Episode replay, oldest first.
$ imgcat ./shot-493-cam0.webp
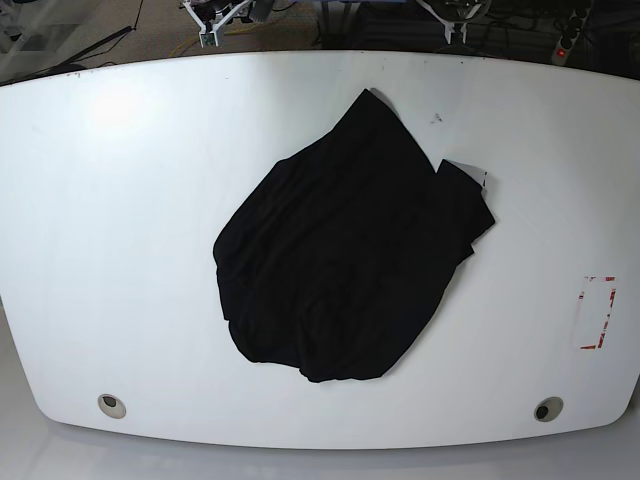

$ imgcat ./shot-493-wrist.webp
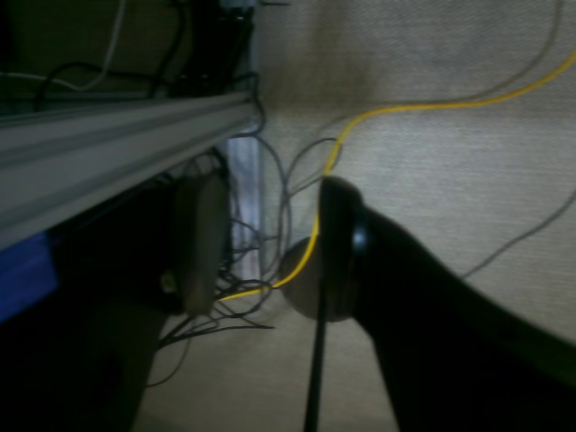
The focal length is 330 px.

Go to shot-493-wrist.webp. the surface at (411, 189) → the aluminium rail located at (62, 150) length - 58.9 cm
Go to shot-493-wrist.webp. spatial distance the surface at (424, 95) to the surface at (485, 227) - 28.1 cm
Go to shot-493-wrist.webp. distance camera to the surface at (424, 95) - 59.1 cm
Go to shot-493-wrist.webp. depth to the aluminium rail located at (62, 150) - 19.9 cm
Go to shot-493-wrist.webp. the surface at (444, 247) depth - 68.4 cm
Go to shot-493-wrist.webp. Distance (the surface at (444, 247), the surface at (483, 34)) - 38.1 cm
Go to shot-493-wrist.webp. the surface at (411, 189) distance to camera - 65.0 cm
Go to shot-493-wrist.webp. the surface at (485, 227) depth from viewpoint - 65.7 cm
